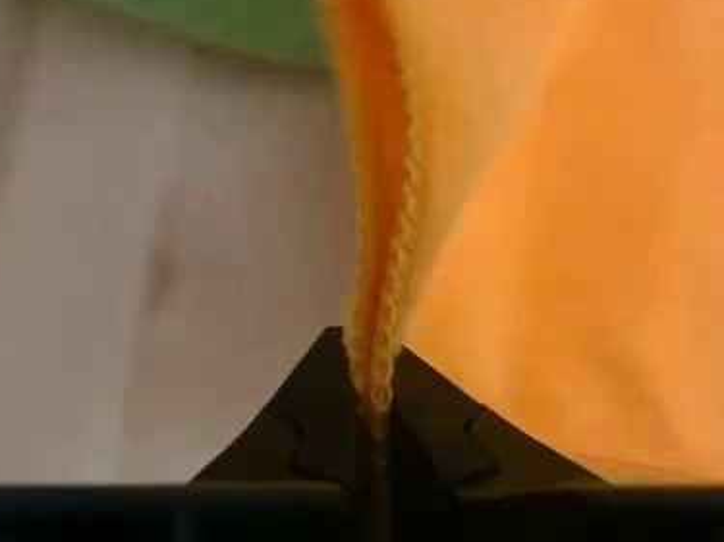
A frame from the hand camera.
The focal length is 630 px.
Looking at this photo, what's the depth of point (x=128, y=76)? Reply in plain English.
The distance between the lens and point (x=128, y=76) is 6.4in.
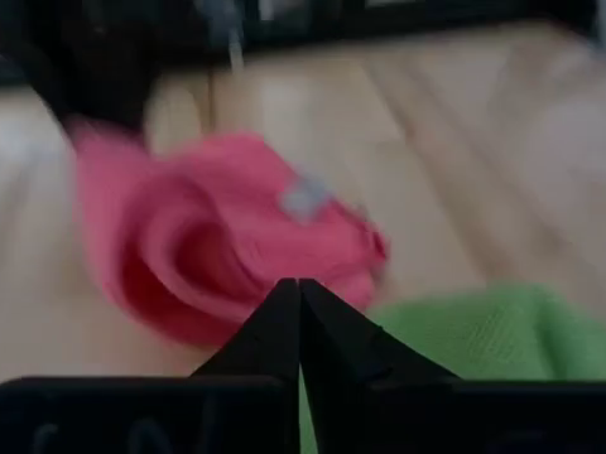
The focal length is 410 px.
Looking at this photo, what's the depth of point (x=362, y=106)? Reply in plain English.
The distance between the lens and point (x=362, y=106) is 13.1in.
